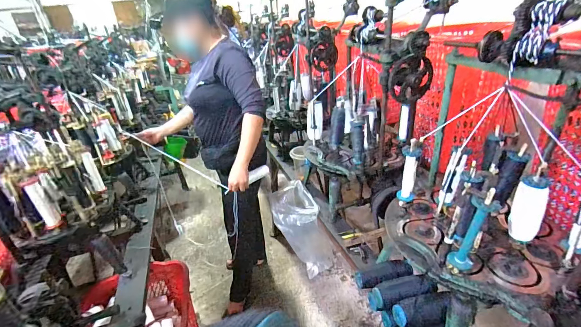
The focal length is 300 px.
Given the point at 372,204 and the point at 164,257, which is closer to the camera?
the point at 372,204

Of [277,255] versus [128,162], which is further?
[277,255]

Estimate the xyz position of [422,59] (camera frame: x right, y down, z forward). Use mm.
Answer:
(382, -301, 868)

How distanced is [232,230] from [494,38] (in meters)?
1.233

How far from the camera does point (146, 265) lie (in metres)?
1.048

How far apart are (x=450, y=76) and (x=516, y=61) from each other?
0.727ft

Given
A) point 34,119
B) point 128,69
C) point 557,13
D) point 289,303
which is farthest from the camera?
point 128,69

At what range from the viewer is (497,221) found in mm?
786

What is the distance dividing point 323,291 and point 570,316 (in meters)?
1.265

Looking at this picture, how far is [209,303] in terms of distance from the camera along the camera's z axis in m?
1.702

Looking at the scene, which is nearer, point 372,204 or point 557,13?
point 557,13

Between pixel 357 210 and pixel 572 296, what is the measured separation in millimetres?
1727

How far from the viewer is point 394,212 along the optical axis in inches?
31.61

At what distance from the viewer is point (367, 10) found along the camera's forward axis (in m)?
1.039

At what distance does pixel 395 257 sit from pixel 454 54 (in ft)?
1.853

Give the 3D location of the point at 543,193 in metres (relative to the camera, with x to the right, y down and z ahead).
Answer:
(0.511, 0.061, 0.606)

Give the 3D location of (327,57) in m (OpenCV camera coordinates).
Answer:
(0.174, -0.497, 1.403)

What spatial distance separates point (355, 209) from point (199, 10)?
5.554ft

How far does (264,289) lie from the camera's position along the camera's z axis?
5.853ft

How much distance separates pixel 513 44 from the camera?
59.1 centimetres

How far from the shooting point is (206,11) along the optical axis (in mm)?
1297

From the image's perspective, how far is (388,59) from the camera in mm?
876

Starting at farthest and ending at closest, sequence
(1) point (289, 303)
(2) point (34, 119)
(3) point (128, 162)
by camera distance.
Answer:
(1) point (289, 303) → (3) point (128, 162) → (2) point (34, 119)
